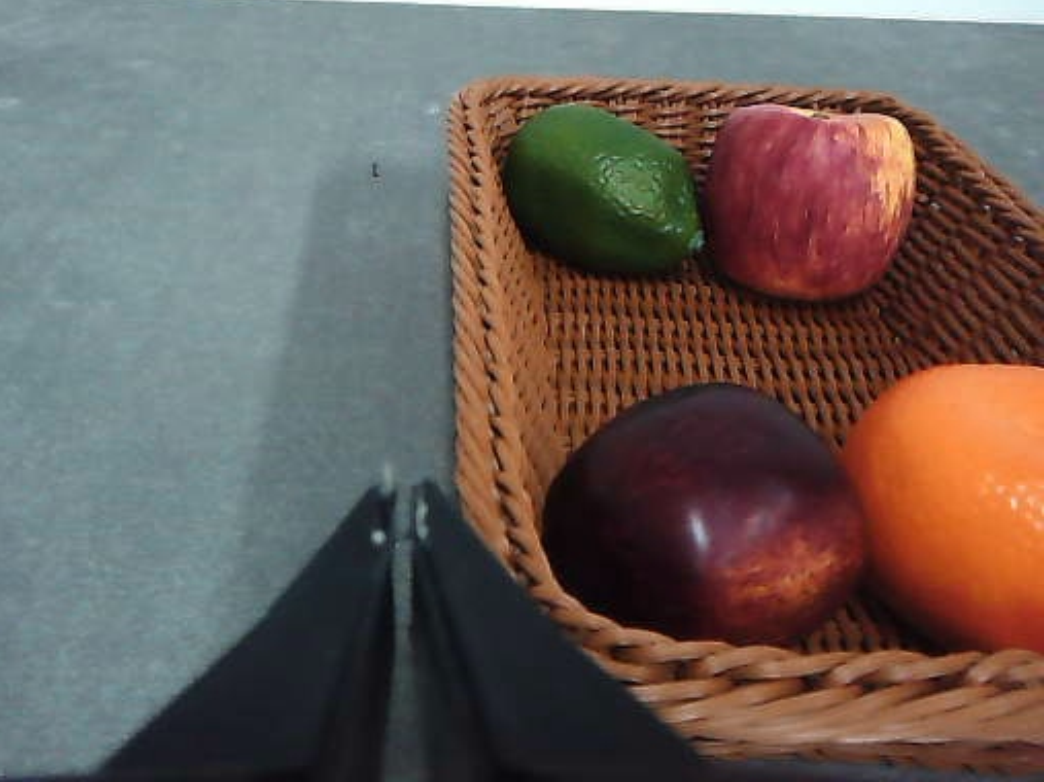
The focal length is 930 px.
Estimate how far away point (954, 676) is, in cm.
16.4
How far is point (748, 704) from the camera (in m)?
0.159
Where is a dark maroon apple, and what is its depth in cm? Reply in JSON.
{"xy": [707, 511], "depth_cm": 19.4}
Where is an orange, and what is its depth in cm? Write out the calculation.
Position in the image: (958, 499)
Opposite edges: (943, 367), (943, 634)
Span in pixels = 634 - 367 = 267 px
Real span ~ 6.4 cm
Depth = focal length * real span / span in pixels = 930 * 6.4 / 267 = 22.3 cm
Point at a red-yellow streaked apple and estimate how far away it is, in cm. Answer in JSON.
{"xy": [812, 202], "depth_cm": 32.1}
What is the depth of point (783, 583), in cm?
19.2
